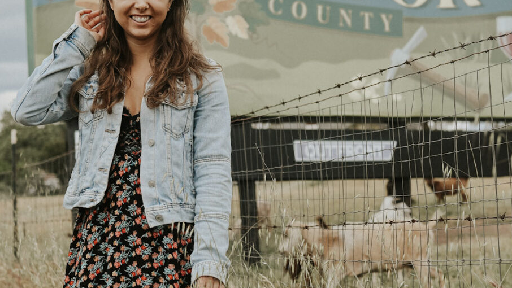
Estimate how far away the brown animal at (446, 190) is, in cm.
292.2
